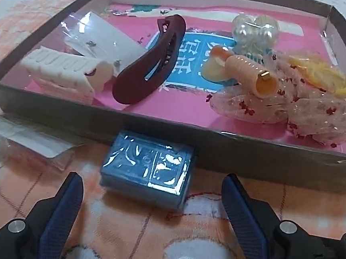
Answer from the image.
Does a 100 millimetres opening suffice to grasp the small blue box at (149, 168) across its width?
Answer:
yes
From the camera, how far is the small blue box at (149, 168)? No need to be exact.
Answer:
114 millimetres
